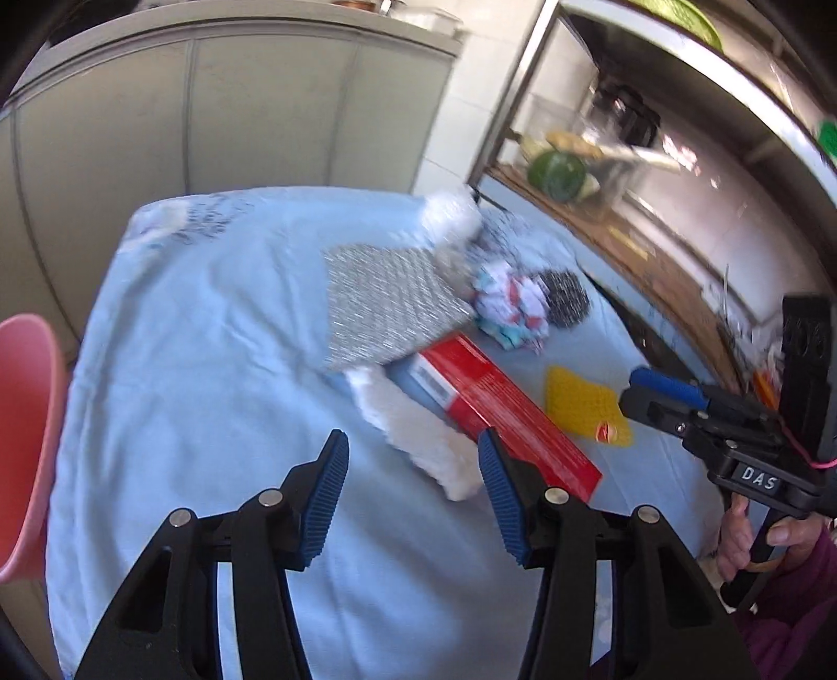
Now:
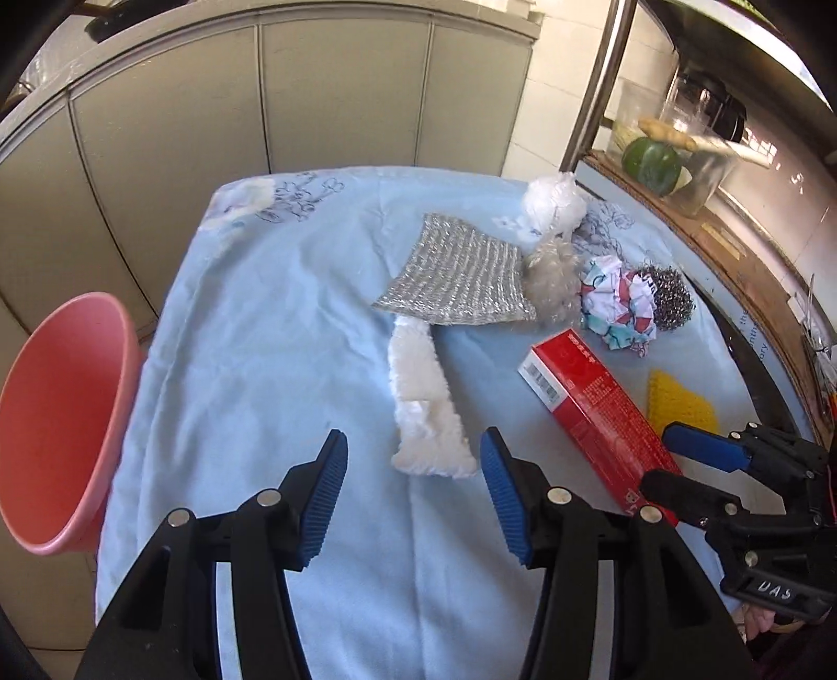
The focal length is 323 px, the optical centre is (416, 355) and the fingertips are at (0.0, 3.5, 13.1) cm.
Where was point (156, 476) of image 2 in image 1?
[87, 492]
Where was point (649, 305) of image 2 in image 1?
[540, 305]
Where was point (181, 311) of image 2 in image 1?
[102, 332]
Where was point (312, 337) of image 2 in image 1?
[219, 353]
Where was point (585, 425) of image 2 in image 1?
[478, 421]
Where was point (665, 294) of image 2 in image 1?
[560, 295]
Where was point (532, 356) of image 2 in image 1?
[420, 359]
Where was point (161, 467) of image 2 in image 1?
[91, 484]
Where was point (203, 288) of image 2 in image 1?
[121, 309]
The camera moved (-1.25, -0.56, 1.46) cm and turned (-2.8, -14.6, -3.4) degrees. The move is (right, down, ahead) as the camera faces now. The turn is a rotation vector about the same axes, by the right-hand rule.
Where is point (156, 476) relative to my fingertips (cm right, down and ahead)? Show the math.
Match in image 1: (87, 492)
Lens distortion: too large to triangulate
Estimated depth ≈ 11.5 cm
Right of the camera ≈ -13.2 cm
Down from the camera ≈ 6.1 cm
From the fingertips = (right, down, depth) - fingertips = (-13.2, 6.1, 11.5) - (0.0, 3.5, 13.1) = (-13.2, 2.6, -1.6) cm
Between the fingers? no
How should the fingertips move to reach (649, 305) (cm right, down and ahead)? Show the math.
Match in image 1: (540, 305)
Lens distortion: too large to triangulate
Estimated depth ≈ 17.4 cm
Right of the camera ≈ 15.7 cm
Down from the camera ≈ -3.4 cm
From the fingertips = (right, down, depth) - fingertips = (15.7, -3.4, 17.4) - (0.0, 3.5, 13.1) = (15.7, -6.9, 4.3) cm
Between the fingers? no
